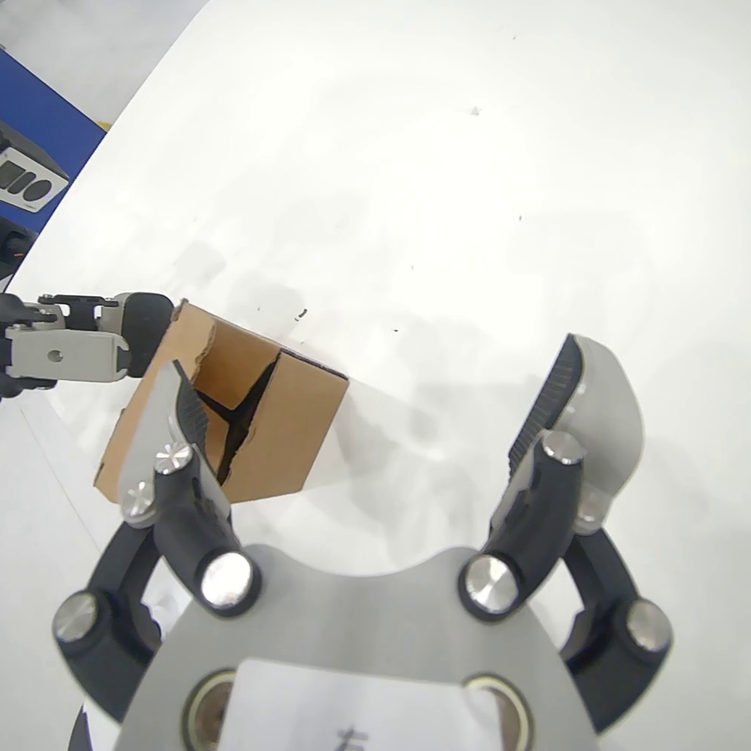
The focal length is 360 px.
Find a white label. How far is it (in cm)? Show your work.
Pixel: (279, 705)
Edges: (228, 704), (496, 704)
Apparent size = 496 - 228 = 268 px
Physical size ≈ 3.4 cm
Distance from the camera = focal length * physical size / apparent size = 360 * 3.4 / 268 = 4.6 cm
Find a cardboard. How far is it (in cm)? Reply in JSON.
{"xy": [272, 401], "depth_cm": 17.9}
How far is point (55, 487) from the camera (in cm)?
137.5
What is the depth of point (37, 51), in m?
3.203
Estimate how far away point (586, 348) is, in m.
0.093
